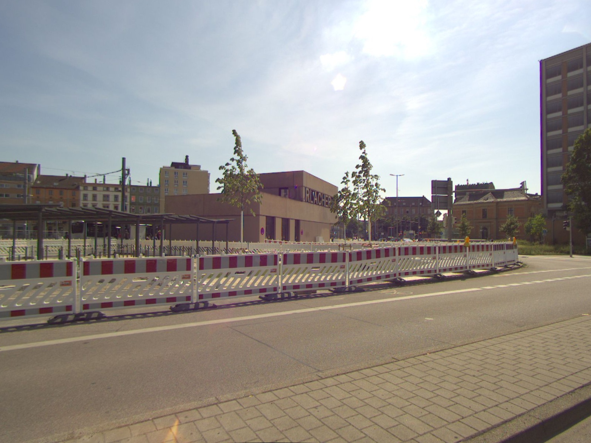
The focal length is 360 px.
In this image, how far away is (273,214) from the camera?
29.7 meters

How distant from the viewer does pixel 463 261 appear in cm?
1403

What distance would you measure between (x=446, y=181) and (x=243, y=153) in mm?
21309

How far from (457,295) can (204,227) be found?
22.9 meters

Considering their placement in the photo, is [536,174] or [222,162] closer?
[222,162]

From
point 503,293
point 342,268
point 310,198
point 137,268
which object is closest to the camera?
point 137,268

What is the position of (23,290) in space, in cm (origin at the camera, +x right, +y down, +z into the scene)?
(-798, 194, 1021)

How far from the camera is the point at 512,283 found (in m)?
10.9

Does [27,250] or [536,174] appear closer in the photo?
[27,250]

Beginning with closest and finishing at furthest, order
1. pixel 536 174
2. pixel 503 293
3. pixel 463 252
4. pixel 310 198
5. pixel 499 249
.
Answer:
pixel 503 293 < pixel 463 252 < pixel 499 249 < pixel 310 198 < pixel 536 174

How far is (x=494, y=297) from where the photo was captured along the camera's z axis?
8.47m

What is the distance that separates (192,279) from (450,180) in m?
25.6

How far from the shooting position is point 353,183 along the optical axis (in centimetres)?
1840

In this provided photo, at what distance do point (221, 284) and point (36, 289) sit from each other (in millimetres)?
5533

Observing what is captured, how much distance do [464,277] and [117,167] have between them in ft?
80.8

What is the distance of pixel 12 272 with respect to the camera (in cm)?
585

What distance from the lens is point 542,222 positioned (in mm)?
68770

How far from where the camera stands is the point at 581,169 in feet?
164

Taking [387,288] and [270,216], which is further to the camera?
[270,216]

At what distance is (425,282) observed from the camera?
11.1m

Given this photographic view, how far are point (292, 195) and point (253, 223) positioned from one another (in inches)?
383

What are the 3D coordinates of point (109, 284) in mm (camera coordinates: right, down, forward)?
(-6084, 1990, 11572)

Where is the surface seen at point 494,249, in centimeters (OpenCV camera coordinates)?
(852, 113, 1617)
